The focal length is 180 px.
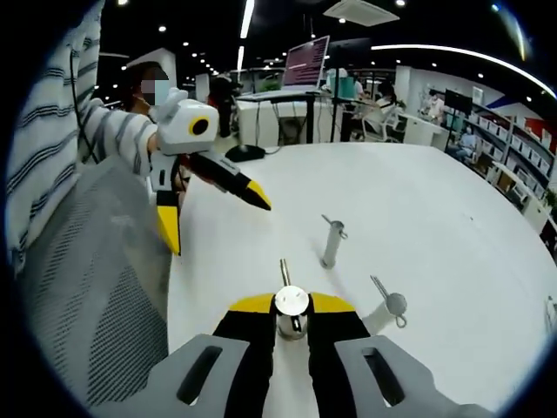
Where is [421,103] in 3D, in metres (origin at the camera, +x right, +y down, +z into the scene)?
(3.780, -3.082, 3.479)

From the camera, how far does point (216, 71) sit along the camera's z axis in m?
3.950

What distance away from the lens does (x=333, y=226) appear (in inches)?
6.74

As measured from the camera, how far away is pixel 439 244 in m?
0.223

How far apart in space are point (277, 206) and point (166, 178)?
0.583ft

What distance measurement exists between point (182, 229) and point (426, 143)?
12.308 ft

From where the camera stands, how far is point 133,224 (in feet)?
0.618

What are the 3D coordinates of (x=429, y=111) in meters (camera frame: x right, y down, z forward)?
(3.374, -2.392, 2.916)

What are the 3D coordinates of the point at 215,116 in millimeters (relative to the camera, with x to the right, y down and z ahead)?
(-87, -116, 189)

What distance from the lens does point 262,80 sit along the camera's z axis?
14.124ft

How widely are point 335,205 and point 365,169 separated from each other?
7.61 inches

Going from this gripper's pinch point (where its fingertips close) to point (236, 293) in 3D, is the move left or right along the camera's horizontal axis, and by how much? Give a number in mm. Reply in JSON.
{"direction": "left", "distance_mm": 59}

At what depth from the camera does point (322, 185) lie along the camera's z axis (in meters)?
0.358

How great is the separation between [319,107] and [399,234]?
1938mm

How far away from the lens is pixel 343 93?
1.509 meters

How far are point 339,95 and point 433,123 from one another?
3.191m

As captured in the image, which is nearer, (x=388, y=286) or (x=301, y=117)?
(x=388, y=286)

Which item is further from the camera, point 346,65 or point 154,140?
point 346,65

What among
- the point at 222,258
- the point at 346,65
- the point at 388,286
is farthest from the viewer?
the point at 346,65

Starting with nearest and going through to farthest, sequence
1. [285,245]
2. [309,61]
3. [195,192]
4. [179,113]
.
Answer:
[179,113] < [285,245] < [195,192] < [309,61]

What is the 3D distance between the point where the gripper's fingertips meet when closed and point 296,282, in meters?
0.068

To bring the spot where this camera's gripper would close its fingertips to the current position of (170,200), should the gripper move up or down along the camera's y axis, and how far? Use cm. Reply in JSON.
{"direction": "up", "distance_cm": 7.4}

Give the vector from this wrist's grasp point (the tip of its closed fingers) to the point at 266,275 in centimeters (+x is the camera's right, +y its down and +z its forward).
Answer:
(-2.7, 0.9, 7.3)

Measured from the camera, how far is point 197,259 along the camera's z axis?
211 millimetres

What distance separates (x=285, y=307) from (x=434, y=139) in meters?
4.019

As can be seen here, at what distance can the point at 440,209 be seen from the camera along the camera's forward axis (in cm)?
29.8

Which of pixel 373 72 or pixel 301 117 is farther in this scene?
pixel 373 72
